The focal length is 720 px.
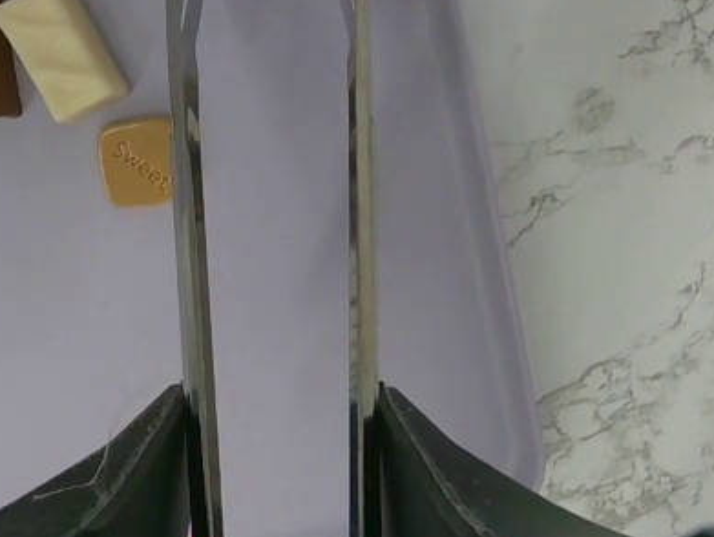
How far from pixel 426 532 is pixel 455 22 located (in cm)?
15.9

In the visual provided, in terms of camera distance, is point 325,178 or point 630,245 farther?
point 630,245

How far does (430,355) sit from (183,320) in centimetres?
8.4

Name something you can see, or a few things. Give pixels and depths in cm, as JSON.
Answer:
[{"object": "chocolate", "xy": [63, 48], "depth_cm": 18.7}]

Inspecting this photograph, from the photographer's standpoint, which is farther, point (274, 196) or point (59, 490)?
point (274, 196)

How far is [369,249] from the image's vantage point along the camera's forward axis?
0.756 ft

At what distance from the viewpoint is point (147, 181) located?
0.678ft

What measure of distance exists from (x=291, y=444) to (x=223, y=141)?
11.0 centimetres

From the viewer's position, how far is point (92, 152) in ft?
0.693

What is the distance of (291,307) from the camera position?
0.771ft

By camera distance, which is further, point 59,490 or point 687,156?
point 687,156

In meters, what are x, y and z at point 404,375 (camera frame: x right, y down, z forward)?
(0.016, 0.037, 0.248)

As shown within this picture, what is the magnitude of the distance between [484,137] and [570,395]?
100mm

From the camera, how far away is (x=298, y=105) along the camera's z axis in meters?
0.213

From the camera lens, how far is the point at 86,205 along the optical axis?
0.216m

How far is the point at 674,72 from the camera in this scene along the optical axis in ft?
0.734

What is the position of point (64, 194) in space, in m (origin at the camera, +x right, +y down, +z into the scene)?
(-0.090, -0.023, 0.214)

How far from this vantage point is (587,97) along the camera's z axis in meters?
0.223
